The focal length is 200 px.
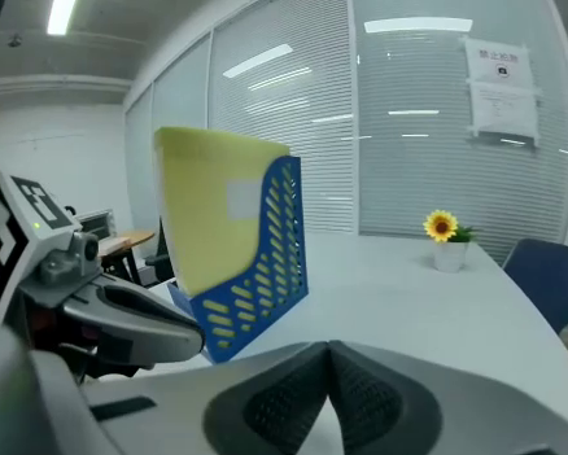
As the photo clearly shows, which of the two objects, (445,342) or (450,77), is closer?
(445,342)

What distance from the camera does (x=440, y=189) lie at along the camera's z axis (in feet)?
2.270

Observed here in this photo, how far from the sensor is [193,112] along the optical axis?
58.58 inches

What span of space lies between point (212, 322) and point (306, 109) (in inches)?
41.89

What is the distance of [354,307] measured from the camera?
0.371m

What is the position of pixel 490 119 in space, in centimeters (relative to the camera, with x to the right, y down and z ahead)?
(83.0, -49.3, 48.9)

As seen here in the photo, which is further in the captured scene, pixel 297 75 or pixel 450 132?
pixel 297 75

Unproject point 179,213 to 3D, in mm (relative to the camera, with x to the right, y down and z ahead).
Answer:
(-123, -18, 227)

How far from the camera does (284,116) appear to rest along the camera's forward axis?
1.053 m

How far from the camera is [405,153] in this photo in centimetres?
75.3

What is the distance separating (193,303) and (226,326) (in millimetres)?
67

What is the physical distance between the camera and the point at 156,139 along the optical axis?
8.03 inches

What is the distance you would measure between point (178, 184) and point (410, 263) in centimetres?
62.8

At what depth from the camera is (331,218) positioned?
1015 mm

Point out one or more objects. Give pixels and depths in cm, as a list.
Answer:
- folder (212, 218): 25.9 cm

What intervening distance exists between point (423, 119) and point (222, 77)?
1357 millimetres

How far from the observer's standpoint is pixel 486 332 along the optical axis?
20.3 centimetres

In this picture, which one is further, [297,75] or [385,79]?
[297,75]
